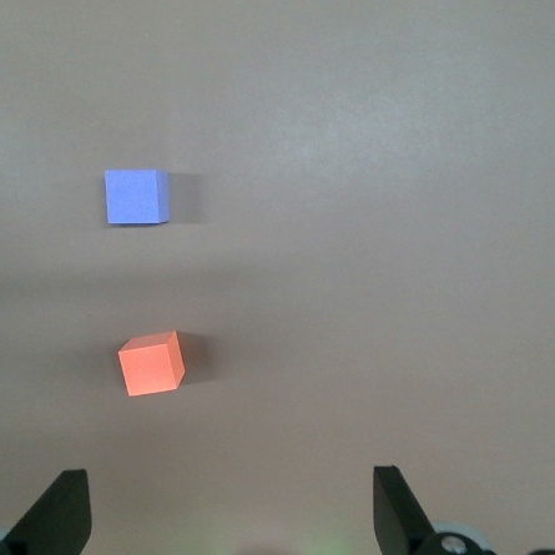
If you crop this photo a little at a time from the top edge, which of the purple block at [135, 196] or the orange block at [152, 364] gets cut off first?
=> The purple block.
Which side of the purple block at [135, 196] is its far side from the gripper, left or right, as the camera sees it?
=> Left.
